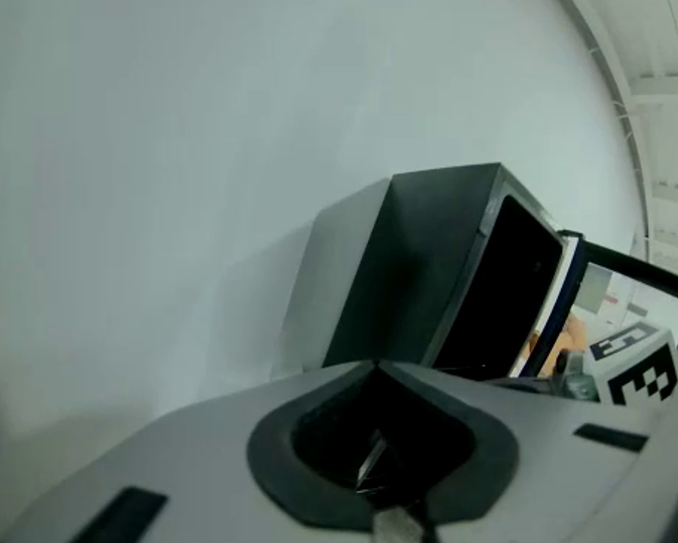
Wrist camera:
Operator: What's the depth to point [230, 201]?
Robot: 431 mm
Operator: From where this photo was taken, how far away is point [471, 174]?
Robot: 313 mm
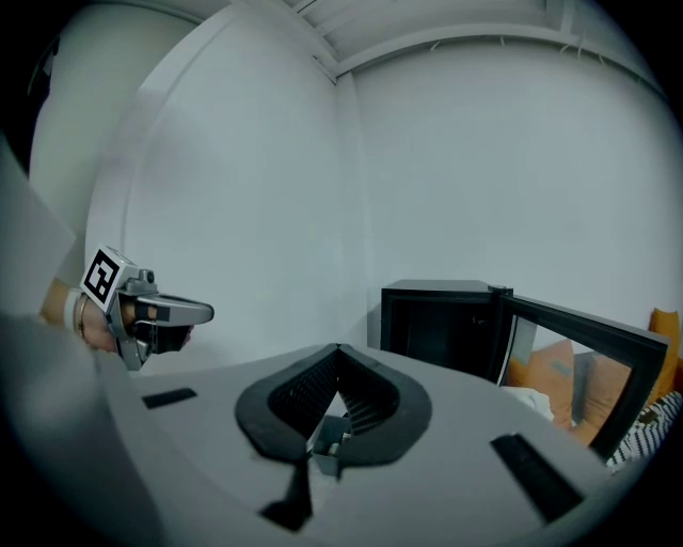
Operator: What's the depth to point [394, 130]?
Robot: 769 mm
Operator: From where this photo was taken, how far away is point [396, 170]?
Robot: 786 mm
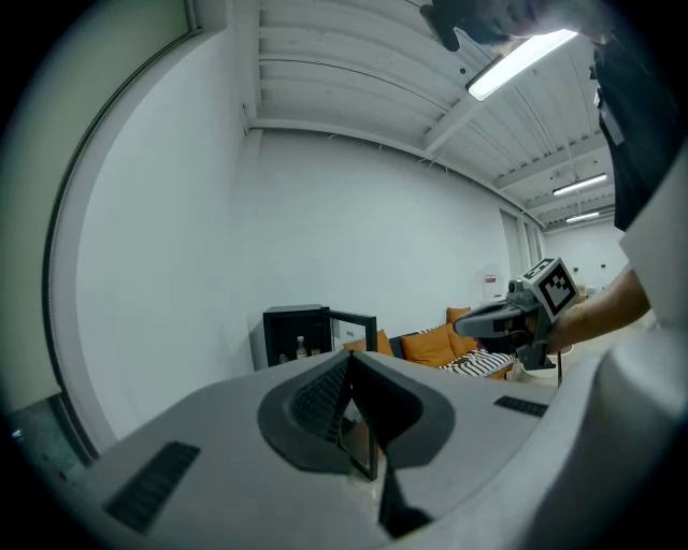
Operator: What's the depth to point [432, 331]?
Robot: 1453 mm
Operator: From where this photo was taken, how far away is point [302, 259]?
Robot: 1269 mm
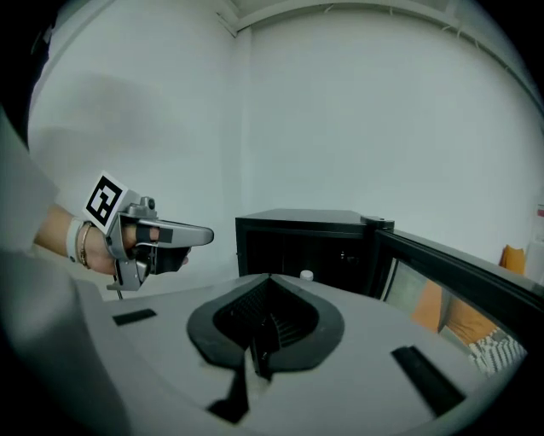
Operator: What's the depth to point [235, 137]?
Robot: 655 mm
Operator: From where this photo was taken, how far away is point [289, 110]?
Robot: 558 mm
